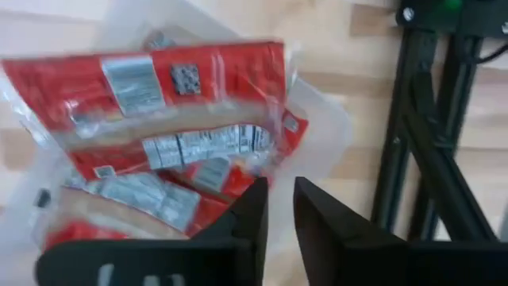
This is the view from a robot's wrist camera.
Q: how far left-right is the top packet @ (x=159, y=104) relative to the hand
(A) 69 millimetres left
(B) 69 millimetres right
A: A
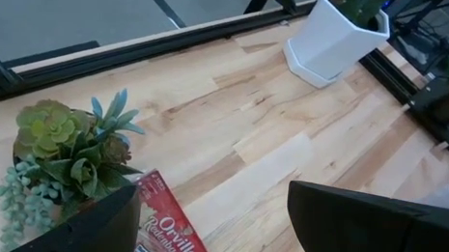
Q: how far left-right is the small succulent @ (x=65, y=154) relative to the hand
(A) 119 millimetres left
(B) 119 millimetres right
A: A
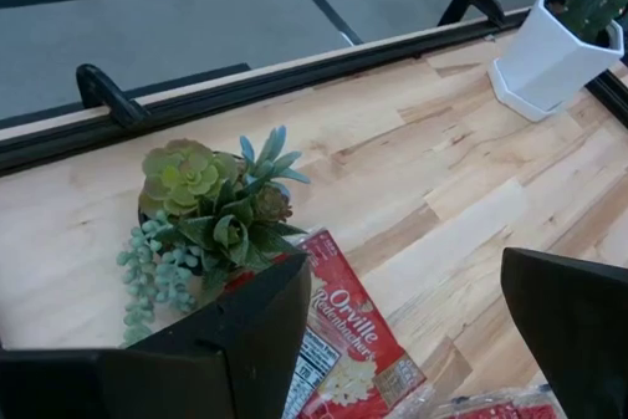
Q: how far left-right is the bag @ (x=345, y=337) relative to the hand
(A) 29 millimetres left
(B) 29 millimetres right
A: A
